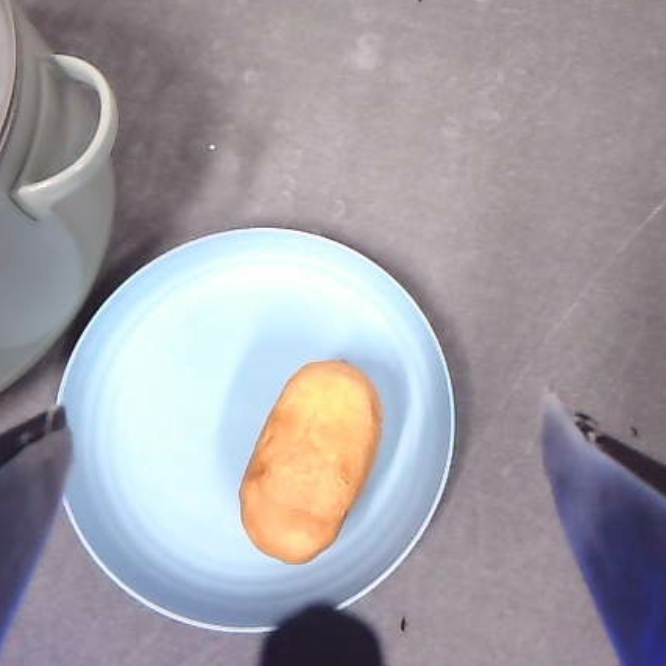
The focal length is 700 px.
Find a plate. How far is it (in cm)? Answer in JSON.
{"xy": [178, 370], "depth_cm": 38.2}
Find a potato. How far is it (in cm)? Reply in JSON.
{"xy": [317, 446], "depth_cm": 31.0}
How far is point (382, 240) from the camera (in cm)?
40.6
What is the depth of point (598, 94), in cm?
42.5
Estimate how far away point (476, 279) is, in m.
0.392
